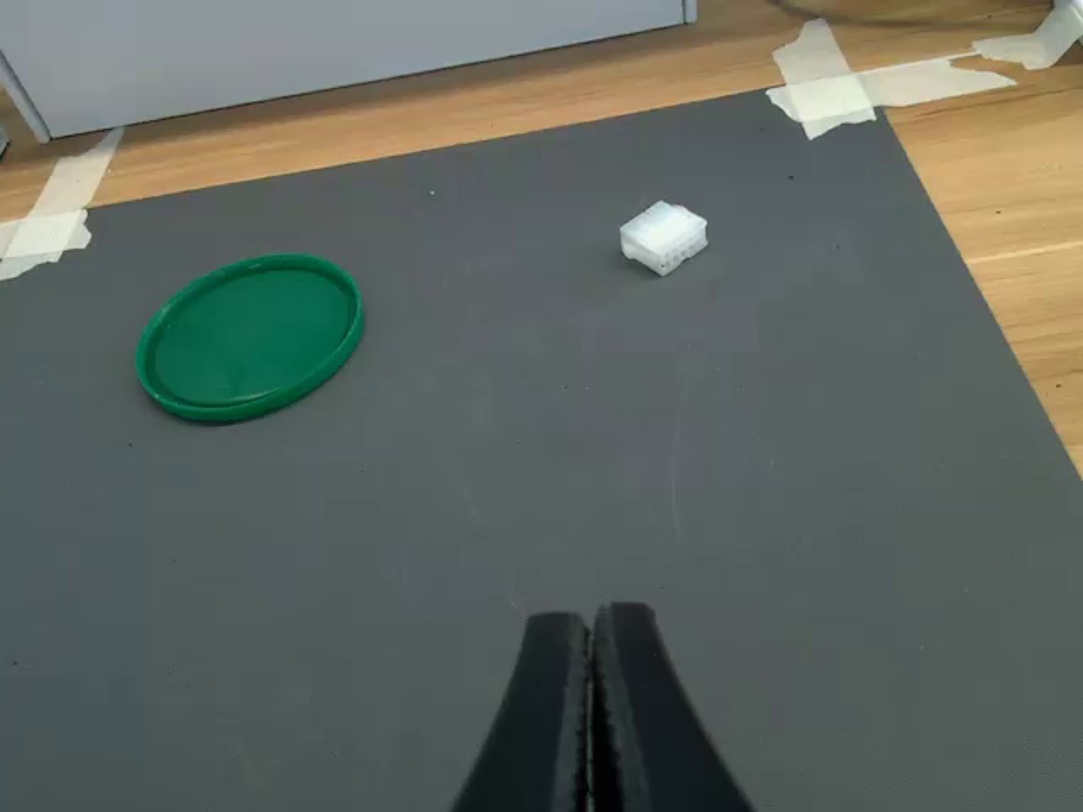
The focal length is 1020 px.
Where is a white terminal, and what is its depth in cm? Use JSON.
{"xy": [665, 235], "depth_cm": 38.7}
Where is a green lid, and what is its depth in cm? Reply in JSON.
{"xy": [252, 334], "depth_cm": 40.7}
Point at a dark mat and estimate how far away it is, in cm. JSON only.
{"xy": [508, 491], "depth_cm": 33.1}
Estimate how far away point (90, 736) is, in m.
0.30
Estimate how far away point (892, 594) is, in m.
0.28
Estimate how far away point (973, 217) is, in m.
0.38
